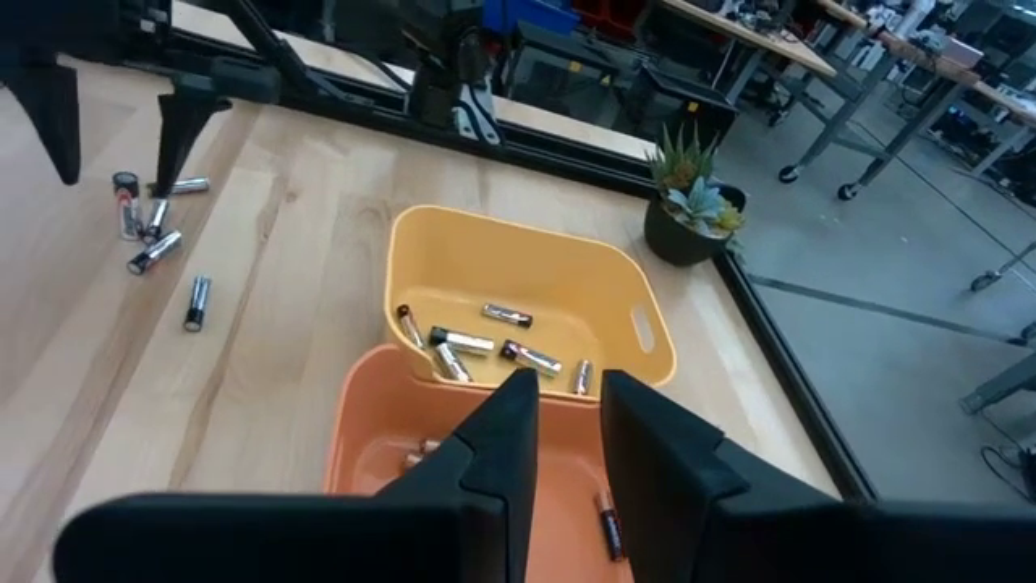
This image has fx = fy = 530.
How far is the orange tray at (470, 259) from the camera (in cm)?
39.9
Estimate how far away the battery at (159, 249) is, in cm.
36.2
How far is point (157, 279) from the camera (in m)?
0.352
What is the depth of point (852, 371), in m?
2.086
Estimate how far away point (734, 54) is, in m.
2.857
